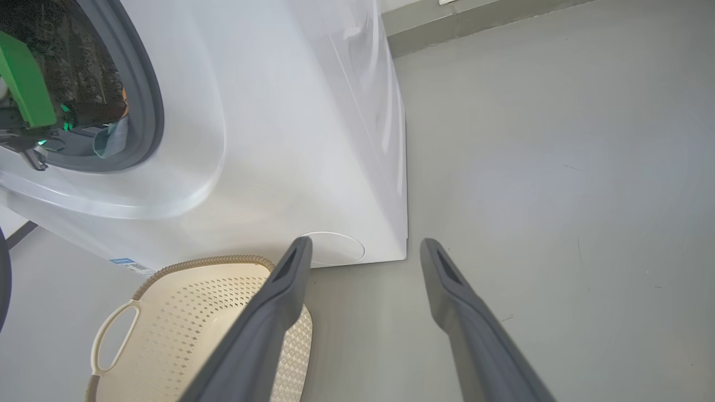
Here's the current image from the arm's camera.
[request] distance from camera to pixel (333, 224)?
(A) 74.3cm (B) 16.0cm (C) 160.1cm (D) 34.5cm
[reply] (D) 34.5cm
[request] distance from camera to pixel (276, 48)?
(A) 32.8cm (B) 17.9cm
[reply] (B) 17.9cm
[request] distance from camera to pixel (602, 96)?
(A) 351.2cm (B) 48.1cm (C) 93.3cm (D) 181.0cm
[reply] (B) 48.1cm
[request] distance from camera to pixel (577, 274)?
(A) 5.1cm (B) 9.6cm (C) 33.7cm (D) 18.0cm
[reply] (C) 33.7cm
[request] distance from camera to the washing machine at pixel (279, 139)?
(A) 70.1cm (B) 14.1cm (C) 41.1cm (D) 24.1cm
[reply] (D) 24.1cm
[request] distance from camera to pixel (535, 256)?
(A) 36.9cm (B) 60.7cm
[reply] (A) 36.9cm
